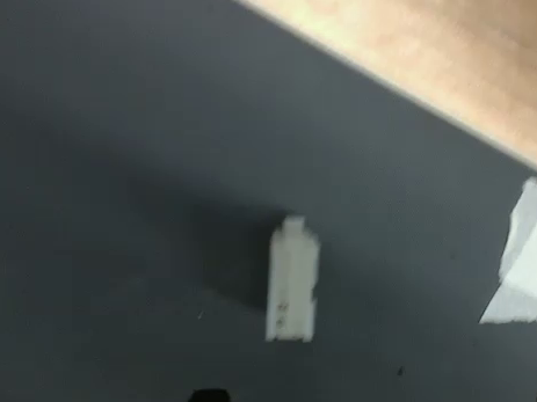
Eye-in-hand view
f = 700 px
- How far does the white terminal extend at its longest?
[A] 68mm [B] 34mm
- B
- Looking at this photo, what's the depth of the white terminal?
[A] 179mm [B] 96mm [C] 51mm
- A
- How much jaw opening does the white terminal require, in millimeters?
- 12mm
